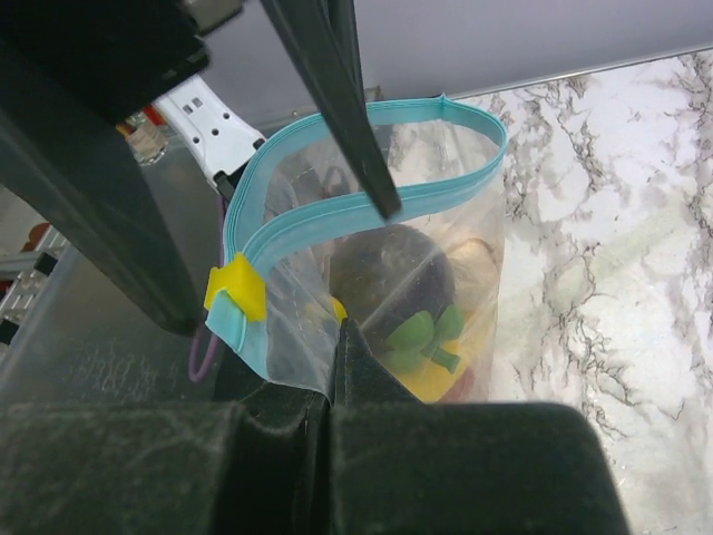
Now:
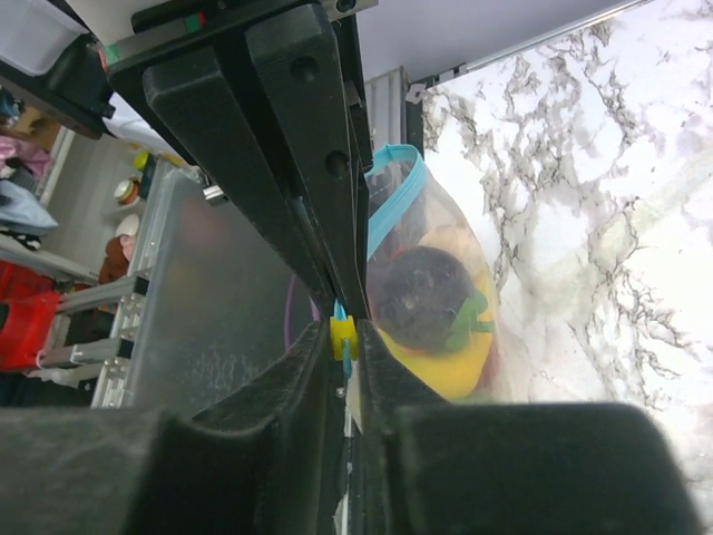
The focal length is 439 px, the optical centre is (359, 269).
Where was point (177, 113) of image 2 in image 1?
moved
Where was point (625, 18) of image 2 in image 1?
[601, 77]
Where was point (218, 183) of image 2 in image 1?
moved
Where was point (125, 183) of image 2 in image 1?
hidden
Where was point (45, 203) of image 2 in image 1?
out of view
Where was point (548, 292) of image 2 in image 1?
[497, 329]
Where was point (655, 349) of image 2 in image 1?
[604, 404]
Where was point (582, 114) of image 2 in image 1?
[551, 156]
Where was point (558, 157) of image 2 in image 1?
[523, 194]
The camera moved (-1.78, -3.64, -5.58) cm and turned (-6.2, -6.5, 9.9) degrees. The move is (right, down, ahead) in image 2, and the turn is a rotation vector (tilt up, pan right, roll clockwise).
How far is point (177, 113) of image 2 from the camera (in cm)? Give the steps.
In image 1: it moved, so can't triangulate
Depth by eye ≈ 11.5 cm
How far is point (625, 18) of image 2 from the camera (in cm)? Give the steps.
In image 1: (601, 77)
Lens distortion: small
With the camera's turn undone = (601, 77) rotated by (6.2, 6.5, -9.9) degrees = (642, -49)
Parallax in y = -49 - 18 = -67 px
Pixels from centre = -49 - 269 = -318 px
Depth = (focal length × move down - pixels from centre × move ahead) / parallax = (439 × (-3.64) - (-318) × (-5.58)) / (-67) = (-1597.96 - 1774.44) / (-67) = -3372.4 / (-67) = 50.3 cm
